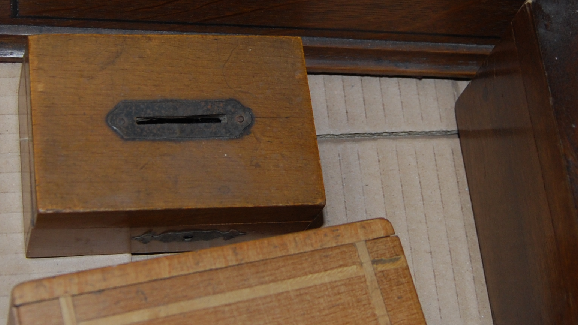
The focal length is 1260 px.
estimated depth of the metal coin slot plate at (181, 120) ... 41 cm.
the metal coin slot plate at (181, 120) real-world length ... 5 cm.
